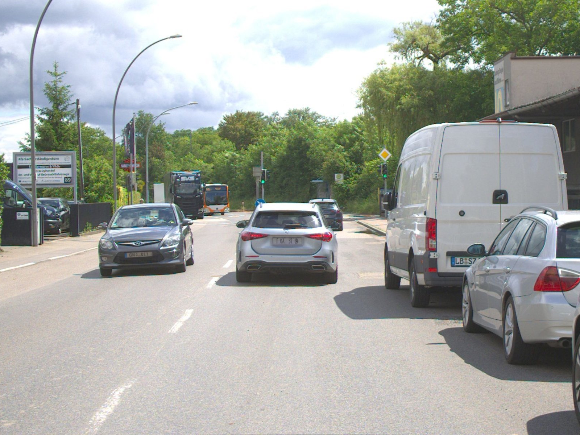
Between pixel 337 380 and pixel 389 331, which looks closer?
pixel 337 380

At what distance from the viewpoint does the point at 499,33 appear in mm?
78212

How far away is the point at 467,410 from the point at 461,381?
145cm

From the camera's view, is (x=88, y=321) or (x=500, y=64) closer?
(x=88, y=321)

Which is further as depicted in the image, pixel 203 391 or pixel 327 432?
pixel 203 391

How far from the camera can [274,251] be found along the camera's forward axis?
68.5ft

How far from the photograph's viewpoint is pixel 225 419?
8.50 meters

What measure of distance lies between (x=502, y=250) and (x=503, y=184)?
10.5 ft

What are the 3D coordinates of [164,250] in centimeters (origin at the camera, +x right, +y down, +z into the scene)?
(-254, 67, 2513)

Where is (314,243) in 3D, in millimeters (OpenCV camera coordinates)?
(417, 434, 20916)

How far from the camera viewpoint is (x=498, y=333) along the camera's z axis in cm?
1398

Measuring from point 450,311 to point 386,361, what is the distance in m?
5.30

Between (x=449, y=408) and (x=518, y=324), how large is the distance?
2702mm

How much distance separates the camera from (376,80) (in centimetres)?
7788

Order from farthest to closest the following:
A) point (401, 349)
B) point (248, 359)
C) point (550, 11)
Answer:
point (550, 11) > point (401, 349) > point (248, 359)

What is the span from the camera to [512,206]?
16.1 metres

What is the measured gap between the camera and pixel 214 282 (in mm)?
21901

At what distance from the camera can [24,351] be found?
12.2m

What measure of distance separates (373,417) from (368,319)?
272 inches

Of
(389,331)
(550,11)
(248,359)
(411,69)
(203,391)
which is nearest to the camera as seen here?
(203,391)

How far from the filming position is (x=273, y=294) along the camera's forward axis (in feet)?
63.2

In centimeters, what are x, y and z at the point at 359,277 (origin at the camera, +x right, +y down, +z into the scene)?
(132, 114, 2377)

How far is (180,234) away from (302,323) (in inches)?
436
